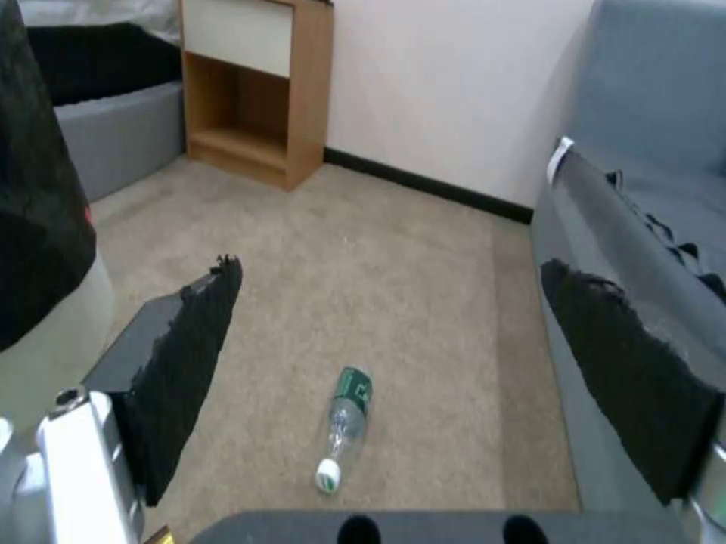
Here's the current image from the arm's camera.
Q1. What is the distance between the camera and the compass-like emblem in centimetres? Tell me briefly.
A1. I don't see the compass-like emblem anywhere in the frame.

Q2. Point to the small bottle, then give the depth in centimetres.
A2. (342, 425), 54.2 cm

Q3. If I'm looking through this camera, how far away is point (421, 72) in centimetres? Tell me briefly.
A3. The camera sees point (421, 72) at a depth of 131.0 cm.

